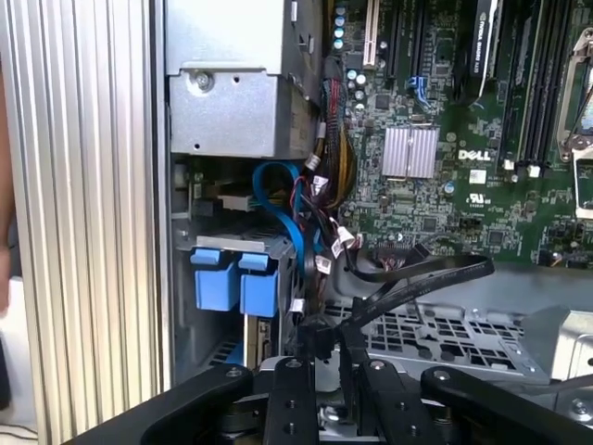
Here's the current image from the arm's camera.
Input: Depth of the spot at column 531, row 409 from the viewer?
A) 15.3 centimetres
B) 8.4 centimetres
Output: B
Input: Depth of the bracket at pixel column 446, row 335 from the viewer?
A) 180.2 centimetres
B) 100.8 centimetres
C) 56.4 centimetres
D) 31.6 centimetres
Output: D
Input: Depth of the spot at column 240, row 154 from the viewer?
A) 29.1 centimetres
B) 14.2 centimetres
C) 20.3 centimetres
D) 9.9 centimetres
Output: C
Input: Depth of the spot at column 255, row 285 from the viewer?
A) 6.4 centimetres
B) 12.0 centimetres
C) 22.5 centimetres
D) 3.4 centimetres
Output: C
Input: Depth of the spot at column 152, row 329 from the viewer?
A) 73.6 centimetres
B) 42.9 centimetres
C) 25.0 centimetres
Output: B
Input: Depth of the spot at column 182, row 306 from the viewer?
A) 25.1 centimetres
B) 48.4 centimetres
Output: A
